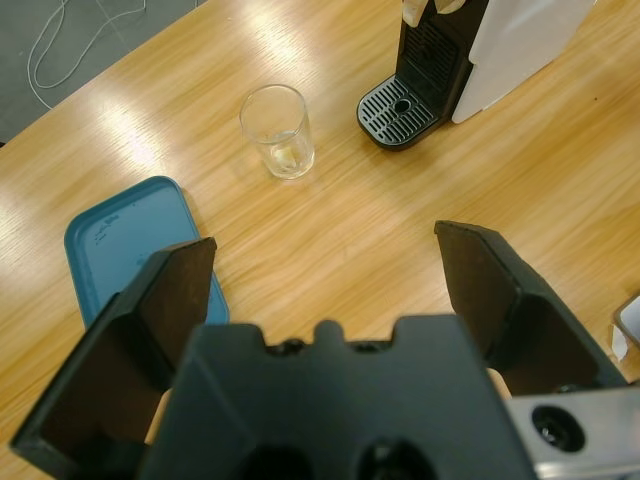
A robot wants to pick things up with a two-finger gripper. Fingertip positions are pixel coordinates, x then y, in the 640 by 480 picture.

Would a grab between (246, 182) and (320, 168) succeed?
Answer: No

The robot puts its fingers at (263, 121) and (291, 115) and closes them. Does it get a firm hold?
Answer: No

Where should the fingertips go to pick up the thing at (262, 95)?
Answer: [[242, 143], [315, 112]]

